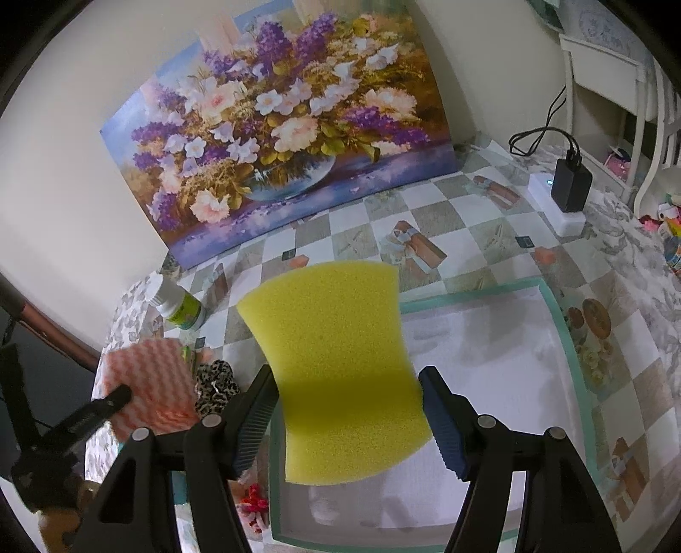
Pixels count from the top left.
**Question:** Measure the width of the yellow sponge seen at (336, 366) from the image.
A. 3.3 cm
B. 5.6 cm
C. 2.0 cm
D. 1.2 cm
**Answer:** B

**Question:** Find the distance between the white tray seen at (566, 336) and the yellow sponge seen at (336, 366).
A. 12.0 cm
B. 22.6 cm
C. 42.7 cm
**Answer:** B

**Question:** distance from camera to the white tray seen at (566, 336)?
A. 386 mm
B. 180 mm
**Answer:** B

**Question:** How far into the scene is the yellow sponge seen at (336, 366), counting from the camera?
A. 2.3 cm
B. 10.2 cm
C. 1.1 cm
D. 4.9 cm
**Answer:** B

